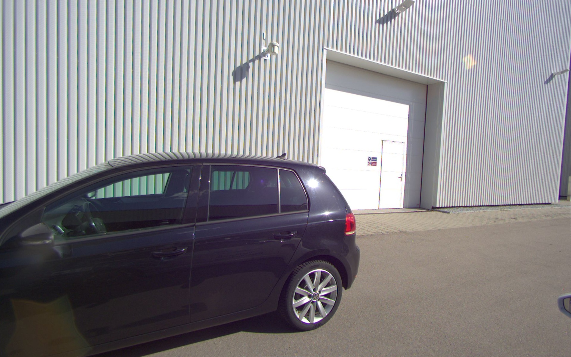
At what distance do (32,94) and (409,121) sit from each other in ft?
34.0

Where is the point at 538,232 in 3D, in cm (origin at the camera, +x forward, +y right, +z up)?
(747, 641, -126)

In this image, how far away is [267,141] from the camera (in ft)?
23.8

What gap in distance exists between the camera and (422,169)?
35.6ft

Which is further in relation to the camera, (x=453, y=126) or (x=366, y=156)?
(x=453, y=126)

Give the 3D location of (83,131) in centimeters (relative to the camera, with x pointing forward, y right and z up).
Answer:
(550, -384, 89)

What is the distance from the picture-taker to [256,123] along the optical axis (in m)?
7.11

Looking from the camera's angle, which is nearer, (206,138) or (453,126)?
(206,138)

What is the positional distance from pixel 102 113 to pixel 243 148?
2.88 m

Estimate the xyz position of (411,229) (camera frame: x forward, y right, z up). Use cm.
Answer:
(691, 291, -111)

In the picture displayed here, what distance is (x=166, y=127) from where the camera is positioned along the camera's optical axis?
20.2 feet

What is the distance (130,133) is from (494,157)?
13193 mm

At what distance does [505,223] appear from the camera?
8.31 m

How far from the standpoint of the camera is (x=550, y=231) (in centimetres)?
767

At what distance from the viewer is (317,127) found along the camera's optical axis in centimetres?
793

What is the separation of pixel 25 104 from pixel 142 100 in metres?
1.84

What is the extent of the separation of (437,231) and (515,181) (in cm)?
909

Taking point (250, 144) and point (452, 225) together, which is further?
point (452, 225)

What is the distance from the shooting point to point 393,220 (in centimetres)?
790

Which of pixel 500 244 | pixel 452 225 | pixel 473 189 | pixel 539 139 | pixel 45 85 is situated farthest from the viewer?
pixel 539 139

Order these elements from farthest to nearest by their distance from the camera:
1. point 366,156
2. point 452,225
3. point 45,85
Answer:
1. point 366,156
2. point 452,225
3. point 45,85

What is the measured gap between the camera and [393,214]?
8962mm

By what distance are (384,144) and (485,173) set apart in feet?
16.8
